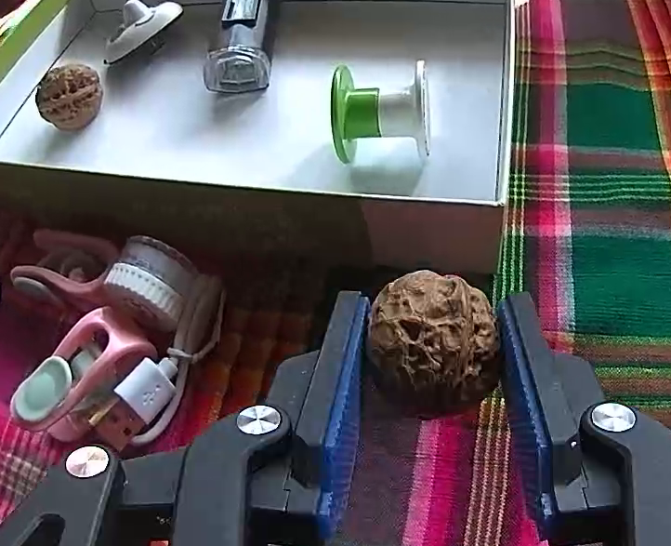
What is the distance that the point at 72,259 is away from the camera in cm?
18.2

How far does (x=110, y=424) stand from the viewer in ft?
0.491

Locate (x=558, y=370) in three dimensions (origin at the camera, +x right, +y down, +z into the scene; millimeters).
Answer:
(37, 18, 92)

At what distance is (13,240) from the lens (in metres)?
0.212

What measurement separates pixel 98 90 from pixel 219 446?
205 mm

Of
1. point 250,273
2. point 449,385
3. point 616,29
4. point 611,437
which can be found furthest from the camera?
point 616,29

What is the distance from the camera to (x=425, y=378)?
0.106 metres

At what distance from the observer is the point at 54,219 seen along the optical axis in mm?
208

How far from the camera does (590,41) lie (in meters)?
0.217

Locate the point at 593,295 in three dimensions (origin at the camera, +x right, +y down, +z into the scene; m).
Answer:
(0.076, 0.009, 0.158)

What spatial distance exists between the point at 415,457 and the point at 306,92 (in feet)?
0.485

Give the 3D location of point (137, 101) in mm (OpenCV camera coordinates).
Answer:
(-92, -73, 241)

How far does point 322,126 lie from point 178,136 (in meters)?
0.061

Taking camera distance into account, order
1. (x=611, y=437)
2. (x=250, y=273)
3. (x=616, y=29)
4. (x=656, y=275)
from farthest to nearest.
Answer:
(x=616, y=29) > (x=250, y=273) > (x=656, y=275) > (x=611, y=437)

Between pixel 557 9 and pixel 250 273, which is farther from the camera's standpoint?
pixel 557 9

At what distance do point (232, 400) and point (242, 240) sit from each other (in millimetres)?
50

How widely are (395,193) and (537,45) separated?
10.1cm

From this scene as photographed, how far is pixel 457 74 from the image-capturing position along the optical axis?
0.215m

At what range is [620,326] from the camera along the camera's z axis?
0.496ft

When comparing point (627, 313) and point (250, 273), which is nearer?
point (627, 313)

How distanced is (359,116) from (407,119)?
16 millimetres

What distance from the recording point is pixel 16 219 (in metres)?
0.218

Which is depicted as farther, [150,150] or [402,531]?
[150,150]
